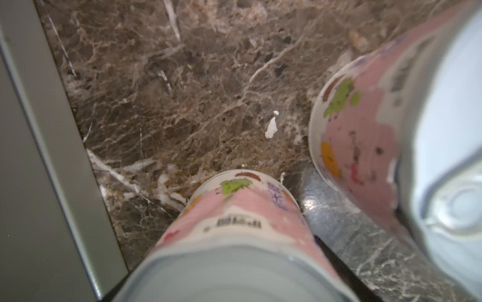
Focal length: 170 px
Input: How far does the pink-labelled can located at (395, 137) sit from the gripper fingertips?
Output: Around 0.085 meters to the pink-labelled can located at (395, 137).
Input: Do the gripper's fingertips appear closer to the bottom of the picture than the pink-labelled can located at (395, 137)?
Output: Yes.
